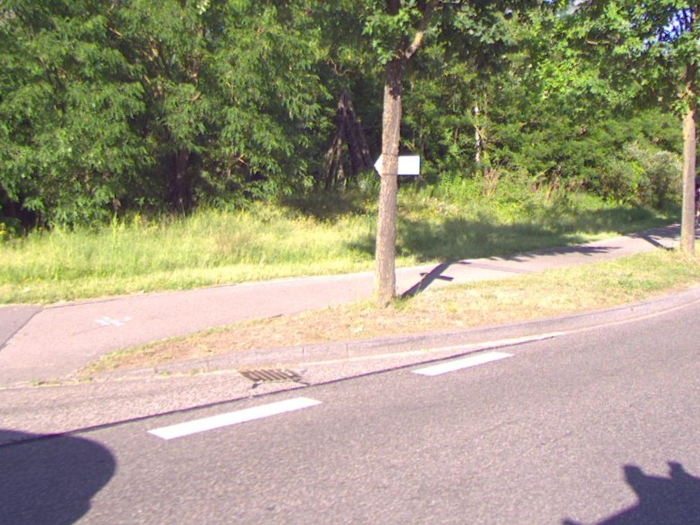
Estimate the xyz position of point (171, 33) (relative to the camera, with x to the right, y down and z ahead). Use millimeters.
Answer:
(-3611, -4462, 14975)

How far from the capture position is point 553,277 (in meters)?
12.8

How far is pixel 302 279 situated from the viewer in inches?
475

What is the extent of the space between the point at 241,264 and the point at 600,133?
90.7ft

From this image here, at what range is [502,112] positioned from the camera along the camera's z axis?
32.5 meters

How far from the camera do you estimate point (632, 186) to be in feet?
126

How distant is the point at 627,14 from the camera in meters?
17.0

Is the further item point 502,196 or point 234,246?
point 502,196

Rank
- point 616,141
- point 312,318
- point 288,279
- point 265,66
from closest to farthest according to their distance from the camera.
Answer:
point 312,318
point 288,279
point 265,66
point 616,141

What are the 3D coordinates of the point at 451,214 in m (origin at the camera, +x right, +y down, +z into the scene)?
(3.37, -1.60, 26.41)

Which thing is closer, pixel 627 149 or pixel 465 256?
pixel 465 256

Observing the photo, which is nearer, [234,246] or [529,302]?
[529,302]

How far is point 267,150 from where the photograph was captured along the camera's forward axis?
18708 mm

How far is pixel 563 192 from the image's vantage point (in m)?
33.9

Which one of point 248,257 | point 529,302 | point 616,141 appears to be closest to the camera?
point 529,302

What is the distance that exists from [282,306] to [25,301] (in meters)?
3.43

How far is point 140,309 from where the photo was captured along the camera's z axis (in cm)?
963

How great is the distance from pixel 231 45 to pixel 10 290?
8.17 metres

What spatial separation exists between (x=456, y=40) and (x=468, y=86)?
23.8 metres

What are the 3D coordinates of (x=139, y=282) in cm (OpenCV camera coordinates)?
(-311, 29, 1107)

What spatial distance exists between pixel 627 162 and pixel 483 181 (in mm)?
9132

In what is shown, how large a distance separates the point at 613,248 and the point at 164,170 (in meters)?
12.2

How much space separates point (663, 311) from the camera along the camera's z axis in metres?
11.3
